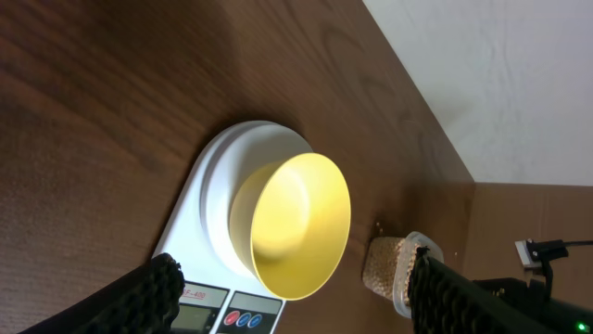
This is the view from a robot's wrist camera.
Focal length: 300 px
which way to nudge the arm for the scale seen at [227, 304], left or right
left
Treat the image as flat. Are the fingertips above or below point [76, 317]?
Above
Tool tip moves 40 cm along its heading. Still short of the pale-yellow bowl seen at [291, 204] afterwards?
No
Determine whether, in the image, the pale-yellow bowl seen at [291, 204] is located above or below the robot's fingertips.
Above
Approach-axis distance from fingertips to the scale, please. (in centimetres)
11.5
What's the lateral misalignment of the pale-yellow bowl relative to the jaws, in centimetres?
left: 0.7
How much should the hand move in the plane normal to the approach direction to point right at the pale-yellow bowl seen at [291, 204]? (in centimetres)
left: 0.7; down: 9.0
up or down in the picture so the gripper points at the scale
down
